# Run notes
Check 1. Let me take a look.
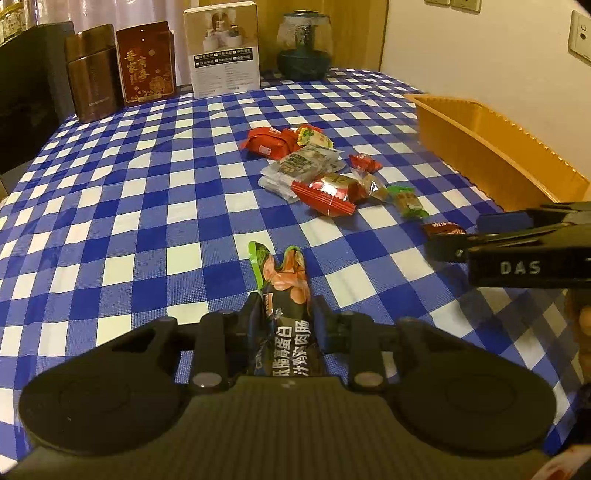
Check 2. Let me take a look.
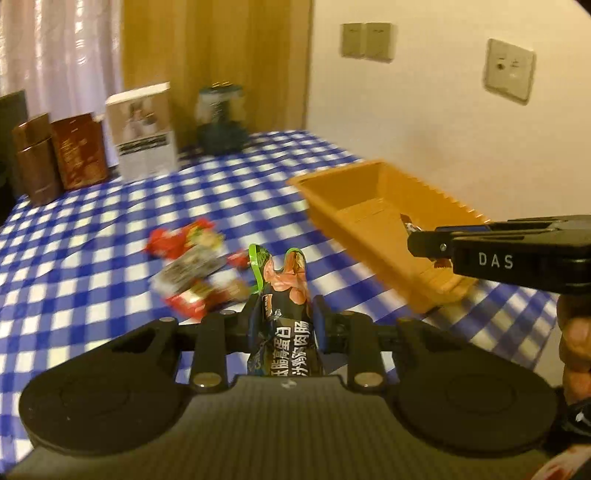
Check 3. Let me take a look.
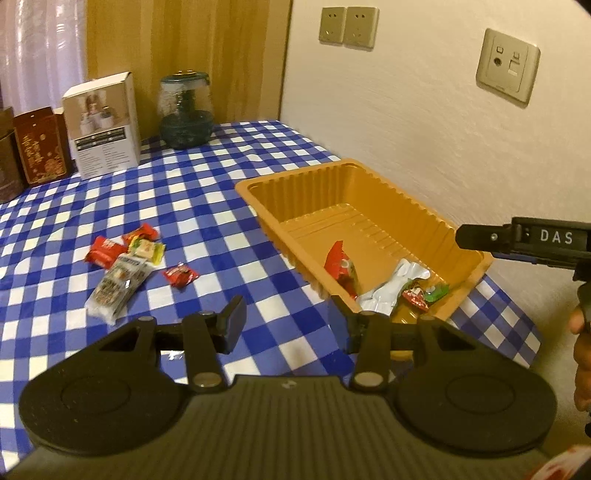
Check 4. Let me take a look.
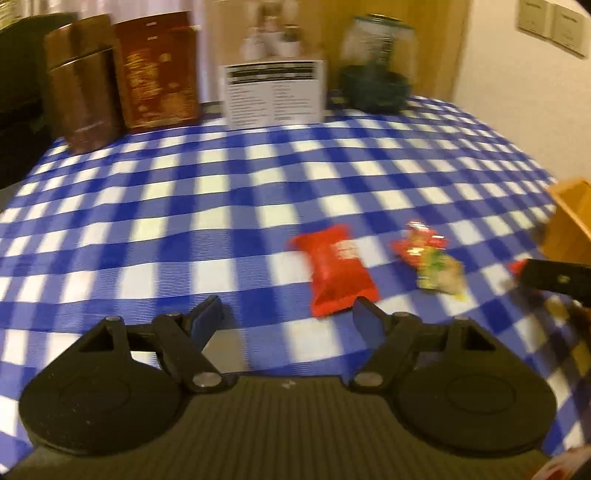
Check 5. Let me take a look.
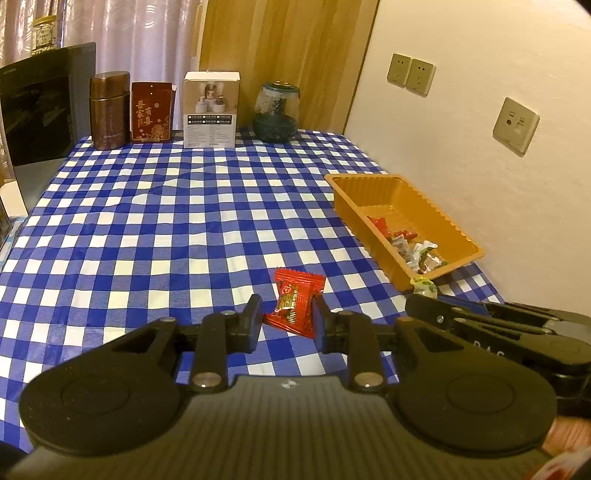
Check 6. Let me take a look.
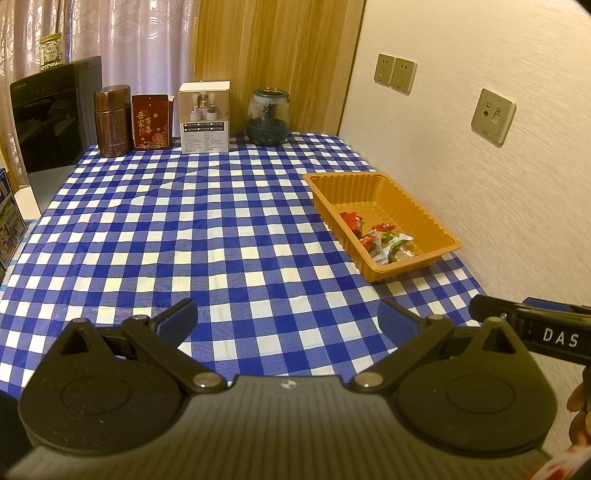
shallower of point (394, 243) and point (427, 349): point (427, 349)
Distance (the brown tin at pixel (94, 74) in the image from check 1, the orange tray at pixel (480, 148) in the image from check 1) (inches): 25
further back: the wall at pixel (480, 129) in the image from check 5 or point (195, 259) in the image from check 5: wall at pixel (480, 129) in the image from check 5
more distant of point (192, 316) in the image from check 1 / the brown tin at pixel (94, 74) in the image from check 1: brown tin at pixel (94, 74) in the image from check 1
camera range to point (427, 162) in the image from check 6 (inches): 22
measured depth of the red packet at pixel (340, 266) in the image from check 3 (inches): 10
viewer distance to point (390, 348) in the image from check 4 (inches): 3
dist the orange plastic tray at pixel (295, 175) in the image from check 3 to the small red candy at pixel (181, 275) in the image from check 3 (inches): 8
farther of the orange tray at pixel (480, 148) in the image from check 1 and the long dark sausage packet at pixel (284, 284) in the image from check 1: orange tray
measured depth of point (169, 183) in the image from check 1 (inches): 10
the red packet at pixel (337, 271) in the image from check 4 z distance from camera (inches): 7
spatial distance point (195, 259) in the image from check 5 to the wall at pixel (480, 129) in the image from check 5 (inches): 23
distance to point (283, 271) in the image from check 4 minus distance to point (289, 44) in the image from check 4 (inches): -4
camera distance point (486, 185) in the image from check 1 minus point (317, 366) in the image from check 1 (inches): 6
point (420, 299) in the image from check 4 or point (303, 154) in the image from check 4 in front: point (420, 299) in the image from check 4
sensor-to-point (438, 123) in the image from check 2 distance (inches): 17
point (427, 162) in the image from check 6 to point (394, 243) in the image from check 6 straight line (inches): 10
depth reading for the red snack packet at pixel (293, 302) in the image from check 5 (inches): 6
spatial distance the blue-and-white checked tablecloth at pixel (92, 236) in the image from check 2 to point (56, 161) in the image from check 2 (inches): 10
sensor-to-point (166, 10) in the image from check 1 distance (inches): 36
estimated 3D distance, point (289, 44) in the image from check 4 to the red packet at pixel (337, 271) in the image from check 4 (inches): 11
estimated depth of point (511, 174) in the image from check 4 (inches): 12
